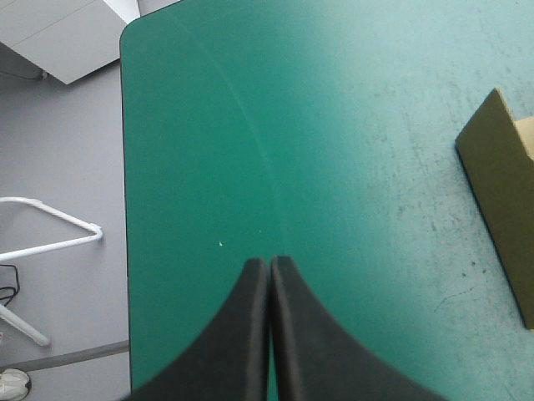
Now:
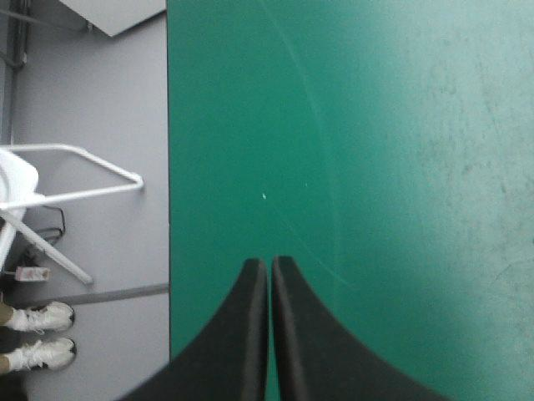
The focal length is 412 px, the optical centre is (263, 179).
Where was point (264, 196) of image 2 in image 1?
[220, 244]
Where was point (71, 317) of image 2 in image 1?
[27, 385]
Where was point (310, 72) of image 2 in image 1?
[257, 124]
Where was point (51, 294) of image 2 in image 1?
[5, 360]
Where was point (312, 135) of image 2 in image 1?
[261, 183]
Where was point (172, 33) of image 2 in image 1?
[126, 89]
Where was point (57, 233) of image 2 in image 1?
[10, 292]
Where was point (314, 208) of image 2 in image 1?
[267, 253]
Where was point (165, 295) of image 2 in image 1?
[126, 353]
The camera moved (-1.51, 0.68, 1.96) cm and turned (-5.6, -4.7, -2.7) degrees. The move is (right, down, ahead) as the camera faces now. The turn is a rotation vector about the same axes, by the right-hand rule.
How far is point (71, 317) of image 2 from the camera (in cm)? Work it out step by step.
Same point in image 1: (27, 385)
Lens distortion: small
Corrected for the turn = (27, 385) rotated by (5.6, 4.7, 2.7) degrees = (71, 320)
Parallax in y = 320 - 317 = 3 px, too small to triangulate
Estimated depth ≈ 148.9 cm
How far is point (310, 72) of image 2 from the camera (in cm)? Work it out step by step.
Same point in image 1: (257, 124)
Lens distortion: small
Corrected for the turn = (257, 124) rotated by (5.6, 4.7, 2.7) degrees = (295, 83)
Parallax in x = 295 - 310 = -15 px
Pixels from centre = 295 - 263 = 32 px
Depth = (focal length · move right - pixels from centre · move ahead) / parallax = (412 · (-1.51) - 32 · 1.96) / (-15) = (-622.12 - 62.72) / (-15) = -684.84 / (-15) = 45.7 cm
